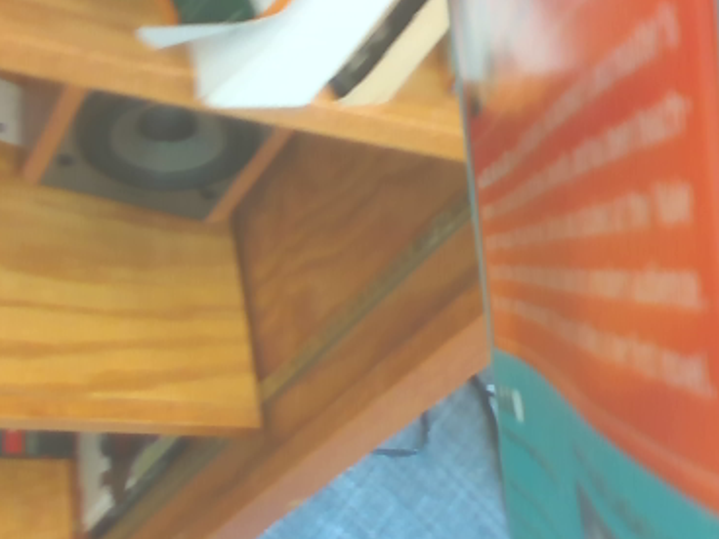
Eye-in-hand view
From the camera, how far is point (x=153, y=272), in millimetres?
819 mm

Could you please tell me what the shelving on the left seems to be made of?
It seems to be made of wood.

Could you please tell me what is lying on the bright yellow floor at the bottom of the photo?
The floor is greyish blue, with a dark cord on it.

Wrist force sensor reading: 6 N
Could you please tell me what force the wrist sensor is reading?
The wrist force sensor is reading 6 N.

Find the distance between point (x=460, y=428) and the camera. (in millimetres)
1455 mm

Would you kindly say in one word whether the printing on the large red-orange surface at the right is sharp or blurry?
Blurry

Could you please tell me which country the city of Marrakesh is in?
Marrakesh is in Morocco.

